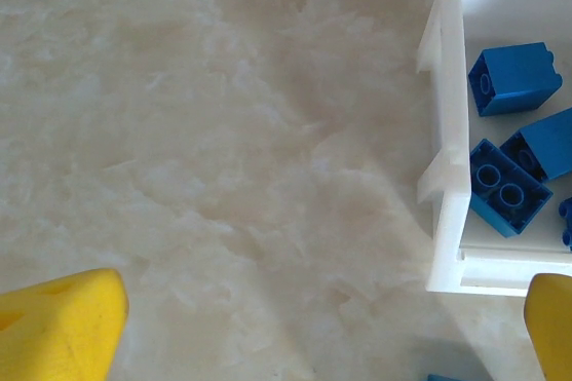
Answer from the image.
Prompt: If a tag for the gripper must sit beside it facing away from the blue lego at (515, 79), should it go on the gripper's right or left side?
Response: left

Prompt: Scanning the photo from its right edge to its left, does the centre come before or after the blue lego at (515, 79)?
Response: after

